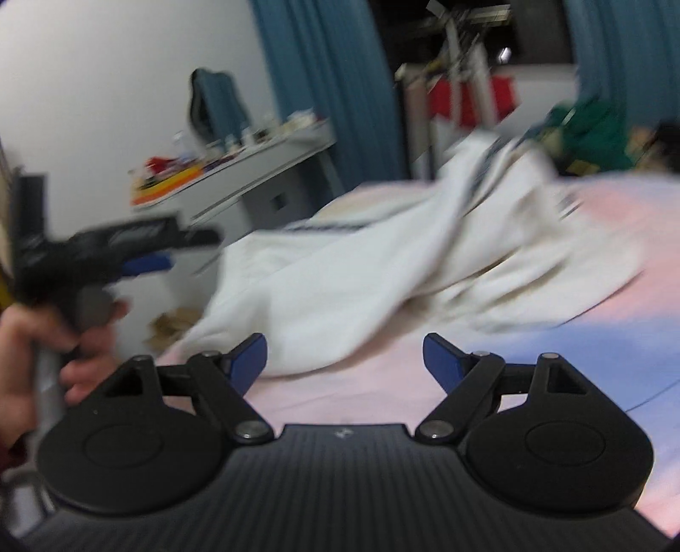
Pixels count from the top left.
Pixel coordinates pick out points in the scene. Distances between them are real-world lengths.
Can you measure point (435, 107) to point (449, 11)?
53.2 cm
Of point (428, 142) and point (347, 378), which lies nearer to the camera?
point (347, 378)
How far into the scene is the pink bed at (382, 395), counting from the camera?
29.3 cm
